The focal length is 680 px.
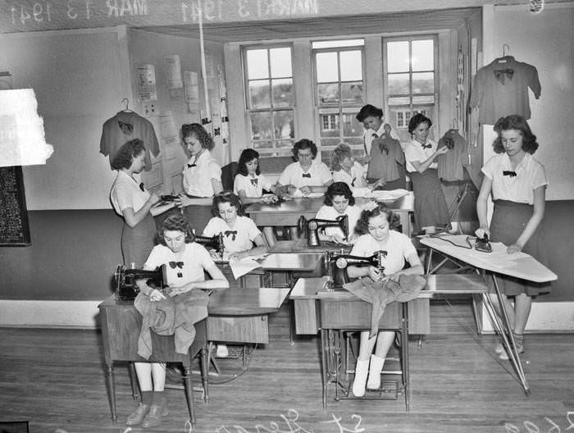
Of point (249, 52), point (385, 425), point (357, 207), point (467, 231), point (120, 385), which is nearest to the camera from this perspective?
point (385, 425)

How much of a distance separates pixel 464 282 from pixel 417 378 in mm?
758

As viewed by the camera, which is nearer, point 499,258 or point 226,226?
point 499,258

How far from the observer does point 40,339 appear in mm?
5070

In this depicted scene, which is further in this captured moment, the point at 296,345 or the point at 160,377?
the point at 296,345

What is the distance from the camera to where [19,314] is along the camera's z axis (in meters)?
5.29

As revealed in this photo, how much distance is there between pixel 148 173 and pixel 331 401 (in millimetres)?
2983

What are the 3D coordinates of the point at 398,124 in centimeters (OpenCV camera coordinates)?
(136, -113, 827)

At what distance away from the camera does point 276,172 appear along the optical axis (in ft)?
27.7

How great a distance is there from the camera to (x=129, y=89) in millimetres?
5242

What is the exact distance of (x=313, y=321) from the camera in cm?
374

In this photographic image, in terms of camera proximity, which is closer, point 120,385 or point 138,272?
point 138,272

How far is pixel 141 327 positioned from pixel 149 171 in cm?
273

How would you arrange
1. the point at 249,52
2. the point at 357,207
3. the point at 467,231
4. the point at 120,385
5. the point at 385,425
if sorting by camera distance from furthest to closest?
the point at 249,52, the point at 467,231, the point at 357,207, the point at 120,385, the point at 385,425

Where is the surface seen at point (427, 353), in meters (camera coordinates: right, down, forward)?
(0.91, 0.89, 4.39)

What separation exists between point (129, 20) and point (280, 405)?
113 inches

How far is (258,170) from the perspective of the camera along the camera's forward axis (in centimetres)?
618

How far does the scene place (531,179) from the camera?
4.12 m

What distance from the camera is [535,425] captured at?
11.3 feet

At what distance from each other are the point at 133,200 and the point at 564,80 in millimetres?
2974

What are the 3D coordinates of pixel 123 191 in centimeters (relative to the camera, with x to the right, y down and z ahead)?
(-110, -17, 453)

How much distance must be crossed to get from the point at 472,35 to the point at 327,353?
10.6ft

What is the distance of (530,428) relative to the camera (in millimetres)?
3400
